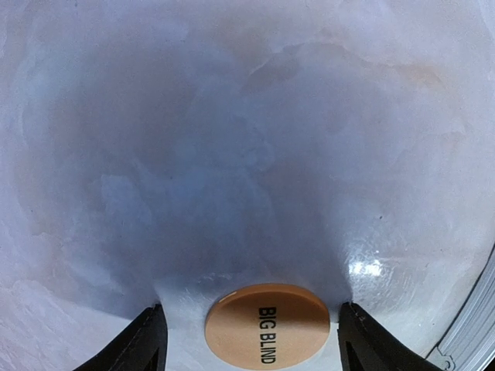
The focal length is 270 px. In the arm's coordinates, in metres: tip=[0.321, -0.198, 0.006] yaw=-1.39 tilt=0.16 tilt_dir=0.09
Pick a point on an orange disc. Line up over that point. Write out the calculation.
Orange disc: pixel (266, 325)
Where the gripper would land: (251, 321)
Gap right in the picture ≈ 0.005 m
Gap up in the picture ≈ 0.000 m
Picture right, in the arm's axes = (cos(yaw), sin(yaw)) = (cos(-1.39), sin(-1.39)) = (0.180, -0.984)
Picture up, in the arm's axes = (-sin(yaw), cos(yaw)) = (0.984, 0.180)
Move = gap right * picture right + gap up * picture up = 0.005 * (0.180, -0.984) + 0.000 * (0.984, 0.180) = (0.001, -0.005) m
Goal = tip + move = (0.321, -0.198) + (0.001, -0.005) = (0.322, -0.203) m
Distance to move = sqrt(0.001^2 + (-0.005)^2) = 0.005 m
Already lined up (within 0.02 m)? 0.005 < 0.02, so yes
